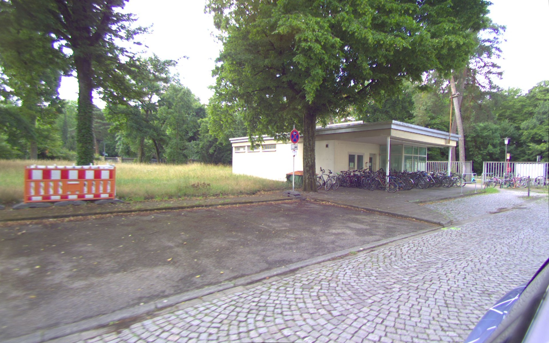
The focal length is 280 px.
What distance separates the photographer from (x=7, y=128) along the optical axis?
24.5 m

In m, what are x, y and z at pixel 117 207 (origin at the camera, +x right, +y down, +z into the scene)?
(-4.44, 1.08, 8.20)

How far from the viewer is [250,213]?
331 inches

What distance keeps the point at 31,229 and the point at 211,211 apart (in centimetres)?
417

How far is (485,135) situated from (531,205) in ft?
171

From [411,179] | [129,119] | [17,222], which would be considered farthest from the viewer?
[129,119]

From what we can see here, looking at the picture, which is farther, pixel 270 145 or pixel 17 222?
pixel 270 145

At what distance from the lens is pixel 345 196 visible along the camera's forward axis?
41.3 feet

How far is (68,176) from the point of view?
320 inches

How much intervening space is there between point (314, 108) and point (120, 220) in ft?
31.6

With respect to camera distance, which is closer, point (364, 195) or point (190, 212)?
point (190, 212)

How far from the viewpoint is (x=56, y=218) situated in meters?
6.85

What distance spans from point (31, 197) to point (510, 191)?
24876 mm

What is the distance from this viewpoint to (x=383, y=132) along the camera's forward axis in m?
16.0

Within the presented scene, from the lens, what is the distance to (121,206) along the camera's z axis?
8.24 meters

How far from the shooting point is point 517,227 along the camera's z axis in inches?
304

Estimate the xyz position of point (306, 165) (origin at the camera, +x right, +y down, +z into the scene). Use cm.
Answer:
(173, -10, 1365)

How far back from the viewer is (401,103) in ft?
187

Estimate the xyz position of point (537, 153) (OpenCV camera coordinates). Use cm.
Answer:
(4913, -257, 5238)

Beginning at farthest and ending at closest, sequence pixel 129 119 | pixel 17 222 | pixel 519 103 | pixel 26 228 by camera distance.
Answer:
1. pixel 519 103
2. pixel 129 119
3. pixel 17 222
4. pixel 26 228

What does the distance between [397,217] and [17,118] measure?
31.0m

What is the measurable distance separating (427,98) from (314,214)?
105 feet

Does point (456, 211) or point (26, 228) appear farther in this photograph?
point (456, 211)
